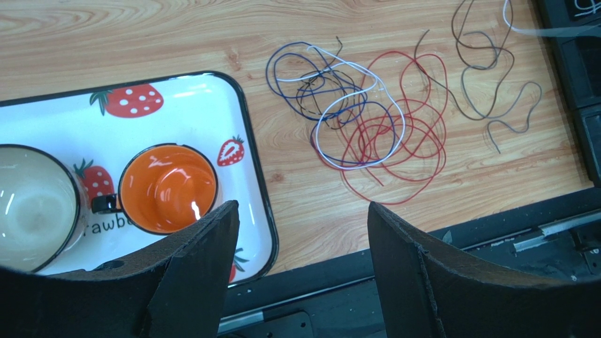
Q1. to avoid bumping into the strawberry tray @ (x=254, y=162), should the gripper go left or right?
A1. right

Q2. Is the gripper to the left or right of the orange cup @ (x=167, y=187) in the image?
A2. right

